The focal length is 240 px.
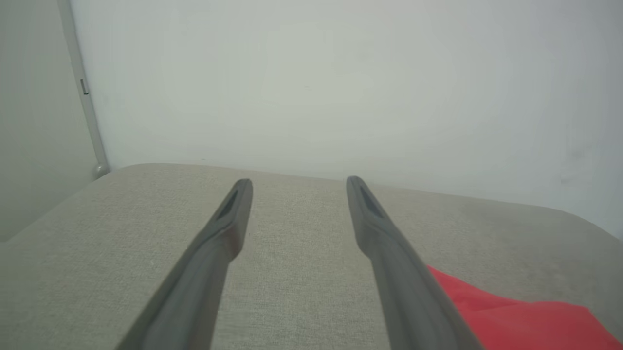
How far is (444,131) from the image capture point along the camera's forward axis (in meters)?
0.648

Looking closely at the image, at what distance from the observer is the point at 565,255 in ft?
1.236

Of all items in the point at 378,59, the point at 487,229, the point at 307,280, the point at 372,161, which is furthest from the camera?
the point at 372,161

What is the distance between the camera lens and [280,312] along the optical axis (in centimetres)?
23.6

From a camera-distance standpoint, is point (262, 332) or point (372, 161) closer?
point (262, 332)

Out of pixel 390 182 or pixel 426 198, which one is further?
pixel 390 182

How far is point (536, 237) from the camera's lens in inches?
16.23

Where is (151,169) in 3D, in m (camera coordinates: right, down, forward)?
(-0.319, 0.006, 0.475)

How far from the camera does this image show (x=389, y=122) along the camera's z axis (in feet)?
2.089

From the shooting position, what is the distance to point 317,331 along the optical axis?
22.5cm

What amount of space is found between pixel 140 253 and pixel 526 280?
19.73 inches

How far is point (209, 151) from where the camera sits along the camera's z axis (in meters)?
0.674

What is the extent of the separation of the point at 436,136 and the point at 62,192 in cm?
96.8

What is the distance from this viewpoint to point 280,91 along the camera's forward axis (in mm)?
602

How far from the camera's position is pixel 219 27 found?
0.539m

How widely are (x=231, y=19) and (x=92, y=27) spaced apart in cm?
33.1

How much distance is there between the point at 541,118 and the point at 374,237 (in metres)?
0.850

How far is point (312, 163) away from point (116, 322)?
53.6 cm

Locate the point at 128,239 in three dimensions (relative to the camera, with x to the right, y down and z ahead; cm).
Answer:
(-22.7, 9.2, 29.2)

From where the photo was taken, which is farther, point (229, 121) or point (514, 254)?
point (229, 121)

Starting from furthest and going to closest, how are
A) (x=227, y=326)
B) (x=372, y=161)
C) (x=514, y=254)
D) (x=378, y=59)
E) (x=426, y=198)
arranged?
1. (x=372, y=161)
2. (x=378, y=59)
3. (x=426, y=198)
4. (x=514, y=254)
5. (x=227, y=326)

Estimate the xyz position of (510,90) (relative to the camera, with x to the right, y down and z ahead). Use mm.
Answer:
(521, -197, 603)

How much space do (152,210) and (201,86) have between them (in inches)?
14.46
